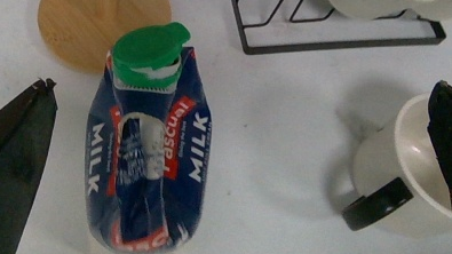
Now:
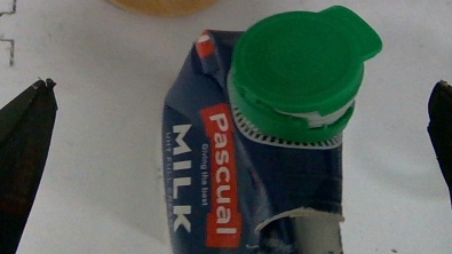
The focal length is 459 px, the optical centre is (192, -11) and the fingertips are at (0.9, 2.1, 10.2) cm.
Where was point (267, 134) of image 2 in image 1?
[127, 84]
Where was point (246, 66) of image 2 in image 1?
[118, 49]
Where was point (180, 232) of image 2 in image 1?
[91, 194]
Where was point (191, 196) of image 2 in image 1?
[100, 168]
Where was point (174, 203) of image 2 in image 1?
[89, 177]
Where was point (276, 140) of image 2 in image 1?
[132, 87]
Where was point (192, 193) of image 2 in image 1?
[101, 166]
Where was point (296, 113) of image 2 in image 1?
[140, 69]
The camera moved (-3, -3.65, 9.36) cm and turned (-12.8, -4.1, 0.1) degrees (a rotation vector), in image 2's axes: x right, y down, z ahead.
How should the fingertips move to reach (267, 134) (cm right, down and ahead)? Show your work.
Same point in image 1: (127, 84)
Lens distortion: small
Without the rotation = (127, 84) rotated by (12.8, 4.1, -0.1) degrees = (161, -20)
Parallax in y = -20 - 134 = -154 px
Pixels from centre = -20 - (-11) = -9 px
Depth = (focal length × move down - pixels from centre × move ahead) / parallax = (459 × (-3.65) - (-9) × 9.36) / (-154) = (-1675.35 - (-84.24)) / (-154) = -1591.11 / (-154) = 10.3 cm
Right of the camera = (x - centre x) × depth / focal length = (267 - 192) × 10.3 / 459 = 1.7 cm
Down from the camera = (y - centre y) × depth / focal length = (134 - (-11)) × 10.3 / 459 = 3.3 cm
Offset = (right, down, depth) - fingertips = (1.7, 3.3, 10.3) - (0.9, 2.1, 10.2) = (0.8, 1.2, 0.1) cm
Would closing now pinch that exact spot? maybe
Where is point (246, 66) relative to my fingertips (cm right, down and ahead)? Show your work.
Same point in image 1: (118, 49)
Lens distortion: small
Without the rotation = (118, 49) rotated by (12.8, 4.1, -0.1) degrees = (152, -54)
Parallax in y = -54 - 66 = -120 px
Pixels from centre = -54 - (-11) = -43 px
Depth = (focal length × move down - pixels from centre × move ahead) / parallax = (459 × (-3.65) - (-43) × 9.36) / (-120) = (-1675.35 - (-402.48)) / (-120) = -1272.87 / (-120) = 10.6 cm
Right of the camera = (x - centre x) × depth / focal length = (246 - 192) × 10.6 / 459 = 1.2 cm
Down from the camera = (y - centre y) × depth / focal length = (66 - (-11)) × 10.6 / 459 = 1.8 cm
Offset = (right, down, depth) - fingertips = (1.2, 1.8, 10.6) - (0.9, 2.1, 10.2) = (0.3, -0.3, 0.4) cm
Would closing now pinch that exact spot? maybe
